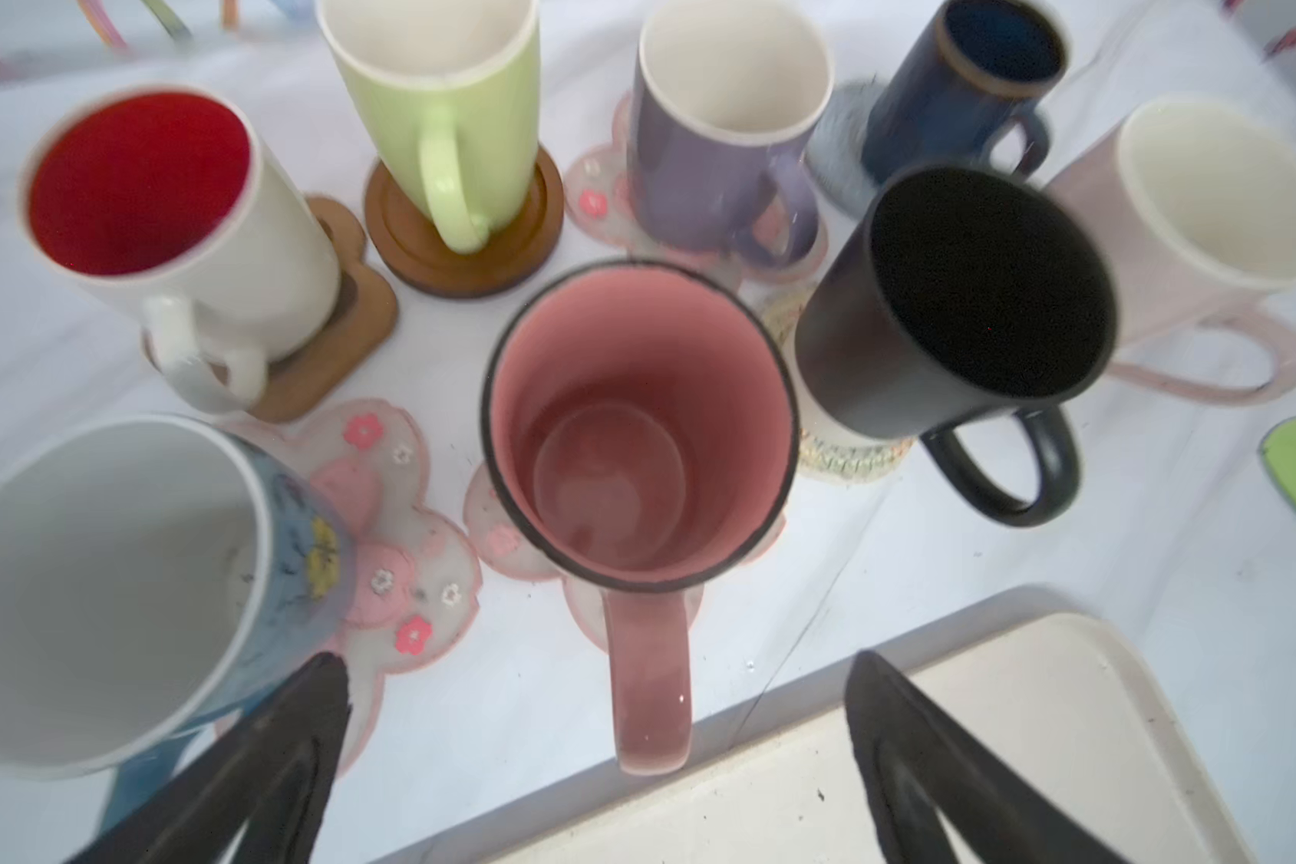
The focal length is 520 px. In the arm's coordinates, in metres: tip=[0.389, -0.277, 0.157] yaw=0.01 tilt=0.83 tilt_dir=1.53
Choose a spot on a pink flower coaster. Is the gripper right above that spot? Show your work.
Pink flower coaster: at (498, 532)
Where the gripper would land: (574, 637)
Offset right in the image: about -0.036 m
Offset up in the image: about 0.041 m
Image right, in the arm's axes = (cos(yaw), sin(yaw)) = (cos(0.01), sin(0.01)) = (1.000, 0.010)
Image up, in the arm's axes = (-sin(yaw), cos(yaw)) = (-0.010, 1.000)
Move = offset right * image right + offset up * image up = -0.036 * (1.000, 0.010) + 0.041 * (-0.010, 1.000) = (-0.036, 0.041) m
New position = tip + move = (0.389, -0.277) + (-0.036, 0.041) = (0.353, -0.236) m
Distance to move = sqrt((-0.036)^2 + 0.041^2) = 0.055 m
Lined up (within 0.02 m)? 0.055 >= 0.02, so no
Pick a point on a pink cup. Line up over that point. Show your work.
Pink cup: at (638, 421)
Where the gripper would land: (574, 637)
Offset right in the image: about 0.029 m
Offset up in the image: about 0.090 m
Image right, in the arm's axes = (cos(yaw), sin(yaw)) = (cos(0.01), sin(0.01)) = (1.000, 0.010)
Image up, in the arm's axes = (-sin(yaw), cos(yaw)) = (-0.010, 1.000)
Move = offset right * image right + offset up * image up = 0.029 * (1.000, 0.010) + 0.090 * (-0.010, 1.000) = (0.028, 0.090) m
New position = tip + move = (0.389, -0.277) + (0.028, 0.090) = (0.417, -0.187) m
Distance to move = sqrt(0.028^2 + 0.090^2) = 0.094 m
Already lined up (within 0.02 m)? 0.094 >= 0.02, so no
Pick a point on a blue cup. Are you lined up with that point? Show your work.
Blue cup: at (99, 588)
Where the gripper would land: (574, 637)
Offset right in the image: about -0.148 m
Offset up in the image: about 0.017 m
Image right, in the arm's axes = (cos(yaw), sin(yaw)) = (cos(0.01), sin(0.01)) = (1.000, 0.010)
Image up, in the arm's axes = (-sin(yaw), cos(yaw)) = (-0.010, 1.000)
Move = offset right * image right + offset up * image up = -0.148 * (1.000, 0.010) + 0.017 * (-0.010, 1.000) = (-0.148, 0.016) m
New position = tip + move = (0.389, -0.277) + (-0.148, 0.016) = (0.241, -0.261) m
Distance to move = sqrt((-0.148)^2 + 0.016^2) = 0.149 m
Lined up (within 0.02 m)? 0.149 >= 0.02, so no
